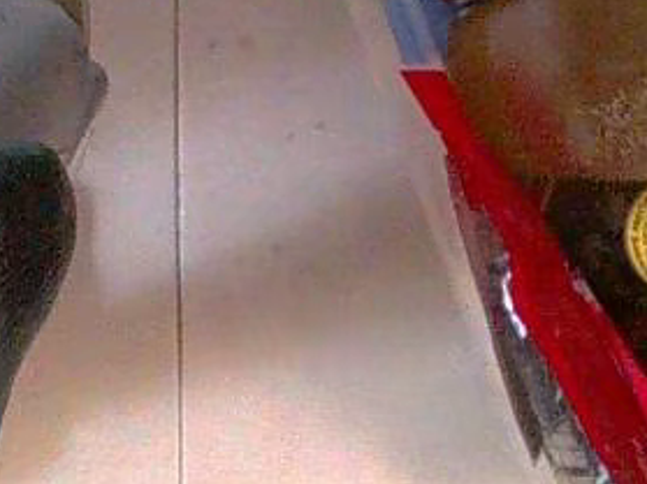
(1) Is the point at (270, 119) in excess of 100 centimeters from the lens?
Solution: no
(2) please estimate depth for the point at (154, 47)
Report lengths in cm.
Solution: Maybe 54.4 centimeters.
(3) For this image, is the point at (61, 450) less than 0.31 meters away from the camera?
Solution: no
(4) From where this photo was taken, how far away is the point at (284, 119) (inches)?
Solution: Maybe 22.0 inches.
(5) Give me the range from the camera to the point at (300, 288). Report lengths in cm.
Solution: 57.4 centimeters, roughly.
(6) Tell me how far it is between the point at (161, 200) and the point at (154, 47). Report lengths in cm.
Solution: Roughly 9.1 centimeters.
